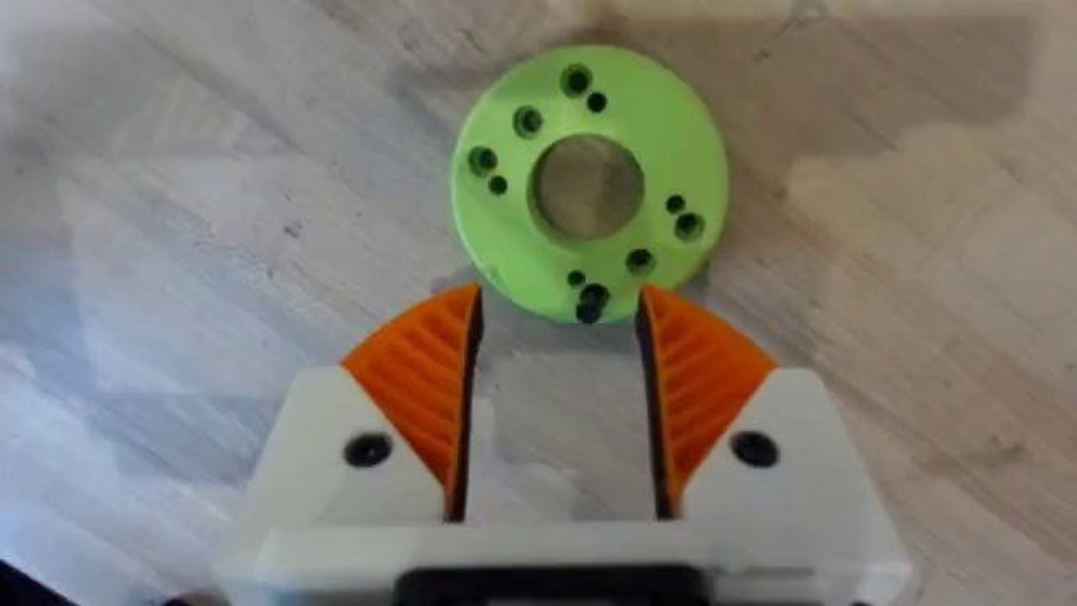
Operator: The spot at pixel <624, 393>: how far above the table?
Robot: 0.0 inches
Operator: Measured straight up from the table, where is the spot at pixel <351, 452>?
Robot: 5.5 inches
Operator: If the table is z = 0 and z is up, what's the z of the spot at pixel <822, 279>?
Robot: 0.0 inches
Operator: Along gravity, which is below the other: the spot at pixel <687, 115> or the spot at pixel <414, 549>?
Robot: the spot at pixel <687, 115>
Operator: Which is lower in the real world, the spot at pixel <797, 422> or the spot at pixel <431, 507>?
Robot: the spot at pixel <797, 422>
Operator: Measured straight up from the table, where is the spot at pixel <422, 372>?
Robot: 4.7 inches
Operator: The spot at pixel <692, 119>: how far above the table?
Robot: 0.7 inches
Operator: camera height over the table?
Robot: 8.6 inches
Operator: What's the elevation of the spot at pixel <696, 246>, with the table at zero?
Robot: 0.7 inches
